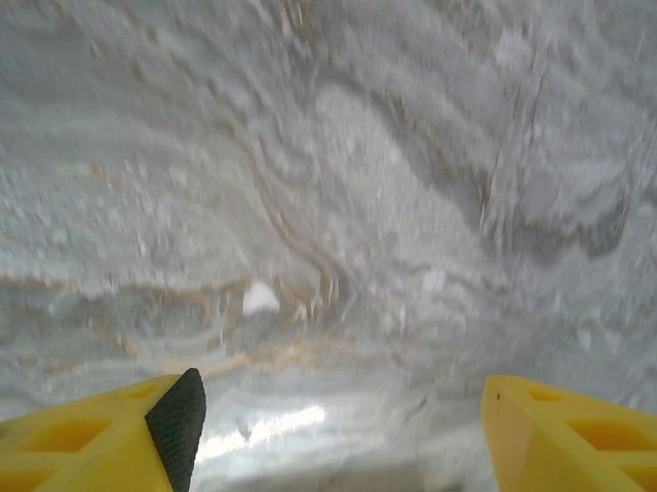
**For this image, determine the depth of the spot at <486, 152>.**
31.7 centimeters

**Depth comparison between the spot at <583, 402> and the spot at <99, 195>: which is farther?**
the spot at <99, 195>

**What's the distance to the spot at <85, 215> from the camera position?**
17.4 centimeters

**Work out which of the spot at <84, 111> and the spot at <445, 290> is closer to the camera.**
the spot at <84, 111>

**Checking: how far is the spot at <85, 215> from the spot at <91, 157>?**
2.6 centimeters

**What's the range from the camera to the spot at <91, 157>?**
17.4 centimeters

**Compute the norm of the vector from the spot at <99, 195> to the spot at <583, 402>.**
18.8 centimeters

